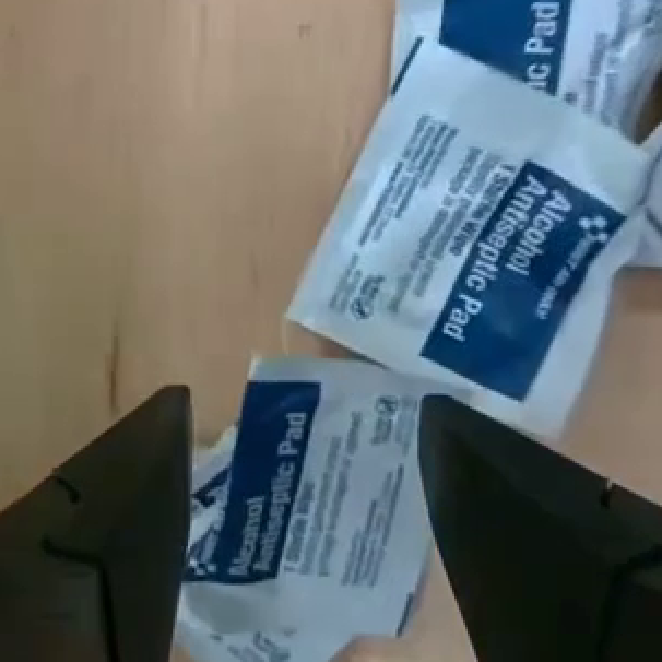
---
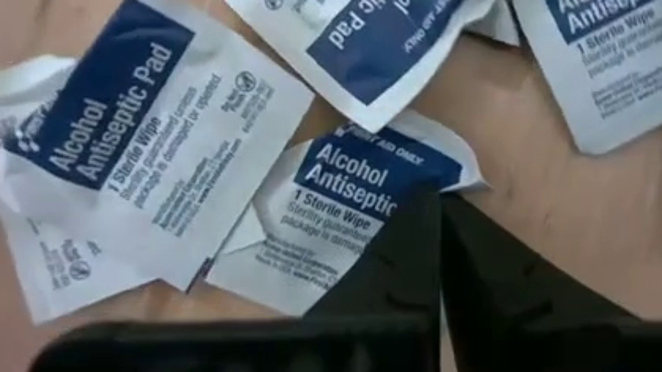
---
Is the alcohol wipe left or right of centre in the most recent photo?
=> Left.
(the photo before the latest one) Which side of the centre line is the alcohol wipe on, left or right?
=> Right.
